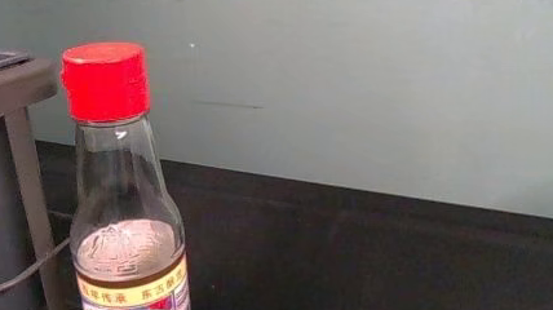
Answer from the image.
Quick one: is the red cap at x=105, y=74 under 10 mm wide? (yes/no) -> No.
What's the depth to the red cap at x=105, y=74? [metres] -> 0.182 m.
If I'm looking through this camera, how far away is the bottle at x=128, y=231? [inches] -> 7.9 in.
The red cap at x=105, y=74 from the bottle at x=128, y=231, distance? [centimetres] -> 6.3 cm.
